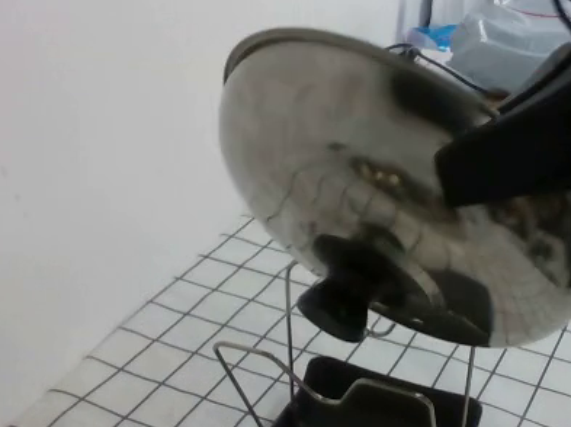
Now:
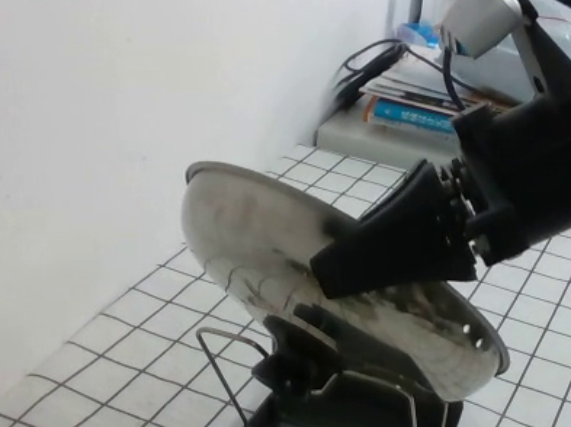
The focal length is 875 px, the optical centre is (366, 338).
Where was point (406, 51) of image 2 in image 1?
[417, 55]
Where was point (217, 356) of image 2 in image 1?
[234, 367]
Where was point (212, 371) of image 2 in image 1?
[230, 382]
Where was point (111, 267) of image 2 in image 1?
[127, 281]
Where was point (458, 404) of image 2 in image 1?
[477, 407]
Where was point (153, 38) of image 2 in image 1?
[163, 53]
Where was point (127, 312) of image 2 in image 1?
[145, 326]
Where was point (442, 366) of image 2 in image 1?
moved
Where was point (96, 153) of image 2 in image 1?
[110, 168]
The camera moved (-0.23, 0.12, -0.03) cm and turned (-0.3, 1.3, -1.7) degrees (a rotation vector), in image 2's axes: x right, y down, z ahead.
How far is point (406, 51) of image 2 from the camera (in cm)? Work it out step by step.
In image 1: (417, 55)
Lens distortion: small
Without the rotation = (417, 55) rotated by (0.3, -1.3, 1.7) degrees = (406, 52)
Disparity in y = 52 − 51 = 1 px, too small to triangulate
Depth by eye ≈ 114.5 cm
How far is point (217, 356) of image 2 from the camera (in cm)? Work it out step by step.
In image 1: (234, 367)
Lens distortion: small
Without the rotation = (234, 367) rotated by (0.3, -1.3, 1.7) degrees = (213, 358)
Disparity in x = 213 − 217 = -4 px, too small to triangulate
Depth by eye ≈ 73.0 cm
